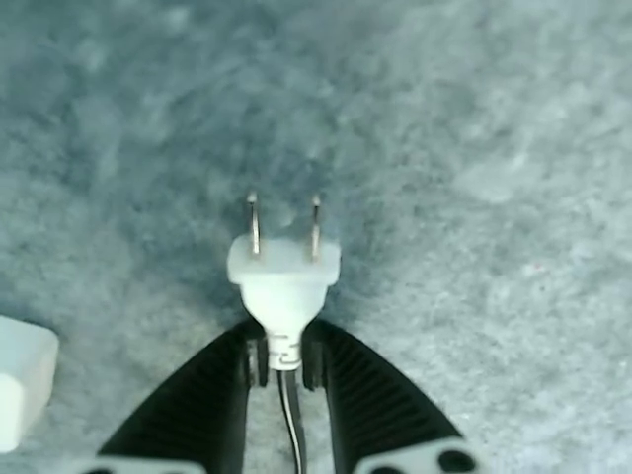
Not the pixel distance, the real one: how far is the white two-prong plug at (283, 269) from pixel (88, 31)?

Around 6.8 cm.

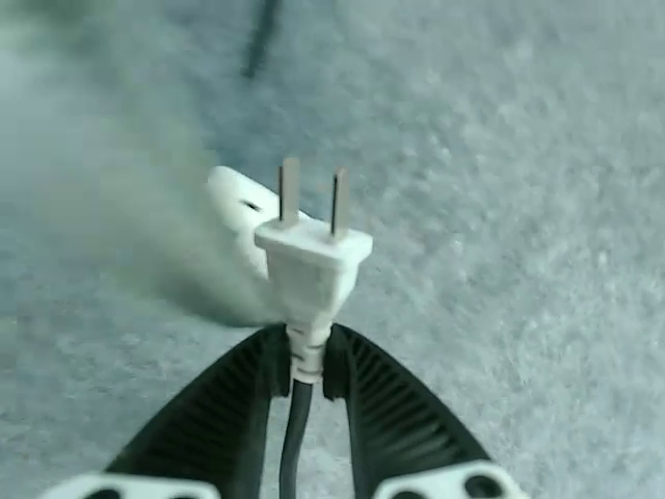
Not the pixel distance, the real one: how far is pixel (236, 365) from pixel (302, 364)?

Around 2.1 cm.

